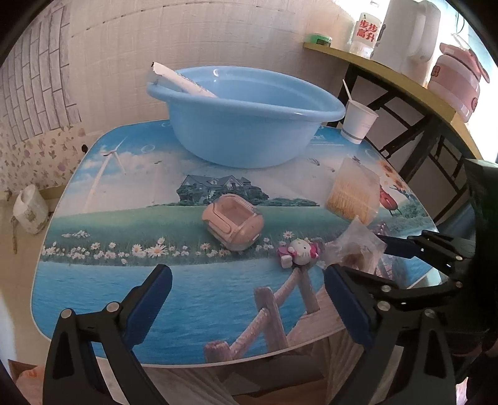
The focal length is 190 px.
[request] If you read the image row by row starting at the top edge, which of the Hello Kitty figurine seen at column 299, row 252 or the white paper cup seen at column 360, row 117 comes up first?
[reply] the white paper cup
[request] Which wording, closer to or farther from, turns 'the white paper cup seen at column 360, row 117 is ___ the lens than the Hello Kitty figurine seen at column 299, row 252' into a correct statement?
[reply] farther from
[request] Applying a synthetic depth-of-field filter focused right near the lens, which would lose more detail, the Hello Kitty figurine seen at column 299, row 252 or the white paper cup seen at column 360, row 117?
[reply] the white paper cup
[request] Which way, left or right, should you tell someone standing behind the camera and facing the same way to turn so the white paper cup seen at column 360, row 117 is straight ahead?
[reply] right
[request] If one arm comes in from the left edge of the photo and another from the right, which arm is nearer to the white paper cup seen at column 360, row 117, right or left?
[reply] right
